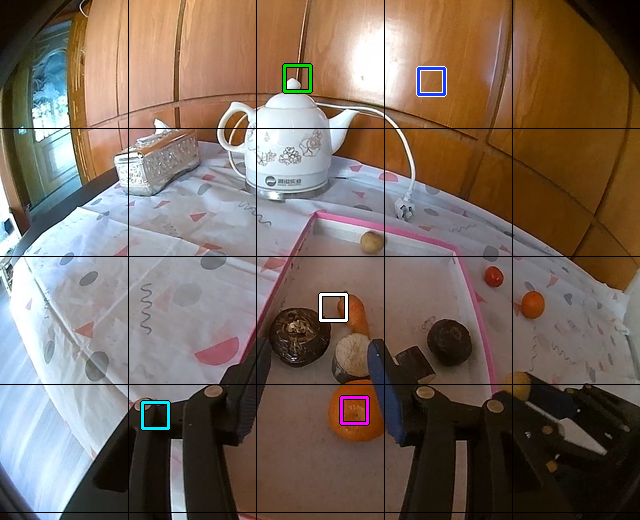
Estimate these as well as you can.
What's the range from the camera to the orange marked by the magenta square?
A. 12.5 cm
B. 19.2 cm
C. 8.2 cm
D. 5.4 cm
A
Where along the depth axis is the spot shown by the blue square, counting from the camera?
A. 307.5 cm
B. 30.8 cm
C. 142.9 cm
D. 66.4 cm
B
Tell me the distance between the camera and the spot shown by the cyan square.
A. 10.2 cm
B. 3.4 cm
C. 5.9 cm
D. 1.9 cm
C
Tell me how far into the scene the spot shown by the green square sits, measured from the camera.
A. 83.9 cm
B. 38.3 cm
B
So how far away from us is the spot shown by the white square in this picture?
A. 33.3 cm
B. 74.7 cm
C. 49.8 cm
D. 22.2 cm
D
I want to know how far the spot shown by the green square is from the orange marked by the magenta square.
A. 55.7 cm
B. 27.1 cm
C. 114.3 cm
A
